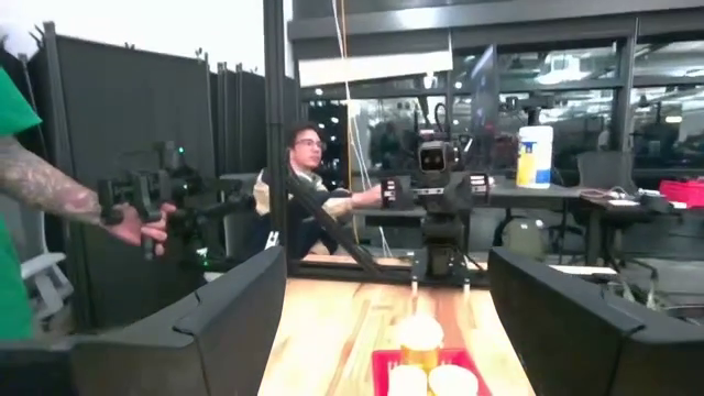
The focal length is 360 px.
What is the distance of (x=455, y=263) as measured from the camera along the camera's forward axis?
31.45 inches

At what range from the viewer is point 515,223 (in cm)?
337.8

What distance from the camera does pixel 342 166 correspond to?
357.8 cm

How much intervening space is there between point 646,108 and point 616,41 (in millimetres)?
651

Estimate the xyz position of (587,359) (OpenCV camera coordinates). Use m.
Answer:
(0.043, 0.030, 0.067)

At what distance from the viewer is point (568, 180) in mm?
3321

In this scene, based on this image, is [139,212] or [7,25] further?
[7,25]

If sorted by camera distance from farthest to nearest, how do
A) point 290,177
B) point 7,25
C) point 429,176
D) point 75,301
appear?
point 75,301
point 7,25
point 290,177
point 429,176

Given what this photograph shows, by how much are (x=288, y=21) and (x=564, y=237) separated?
3357 mm

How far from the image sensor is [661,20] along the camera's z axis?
297.1 centimetres

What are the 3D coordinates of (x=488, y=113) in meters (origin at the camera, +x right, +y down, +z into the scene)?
(0.476, -0.308, 1.289)

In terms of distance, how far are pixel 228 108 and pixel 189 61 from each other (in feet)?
1.303

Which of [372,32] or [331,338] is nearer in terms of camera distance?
[331,338]

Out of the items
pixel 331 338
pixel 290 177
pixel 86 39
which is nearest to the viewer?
pixel 331 338

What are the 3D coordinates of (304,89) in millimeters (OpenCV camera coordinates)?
(-523, -1075, 3512)

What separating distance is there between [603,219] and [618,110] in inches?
49.10

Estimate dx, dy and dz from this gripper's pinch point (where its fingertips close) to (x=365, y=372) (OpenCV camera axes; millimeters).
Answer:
(1, 214, 368)

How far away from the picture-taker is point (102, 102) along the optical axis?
75.42 inches

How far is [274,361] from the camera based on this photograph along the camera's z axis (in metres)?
0.502

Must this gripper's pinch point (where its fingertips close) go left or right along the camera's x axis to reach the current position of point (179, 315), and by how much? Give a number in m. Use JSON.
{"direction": "left", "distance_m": 0.043}

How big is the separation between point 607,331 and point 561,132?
376.2 cm

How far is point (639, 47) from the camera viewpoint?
10.113 feet

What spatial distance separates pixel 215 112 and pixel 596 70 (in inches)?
128.07

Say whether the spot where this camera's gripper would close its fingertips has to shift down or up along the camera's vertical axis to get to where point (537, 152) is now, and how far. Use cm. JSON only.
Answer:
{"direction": "up", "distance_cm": 17.8}

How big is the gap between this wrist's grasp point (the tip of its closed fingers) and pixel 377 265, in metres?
0.712

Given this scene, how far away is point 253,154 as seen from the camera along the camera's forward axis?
9.149 feet

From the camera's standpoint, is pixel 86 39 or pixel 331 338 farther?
pixel 86 39
